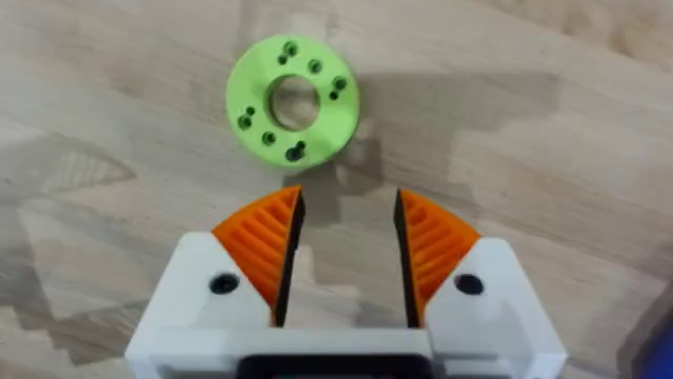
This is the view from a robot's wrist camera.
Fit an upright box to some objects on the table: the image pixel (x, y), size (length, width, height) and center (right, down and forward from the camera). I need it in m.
- green ring: [252, 77], [0.085, 0.084, 0.020], [-0.029, -0.058, 0.262] m

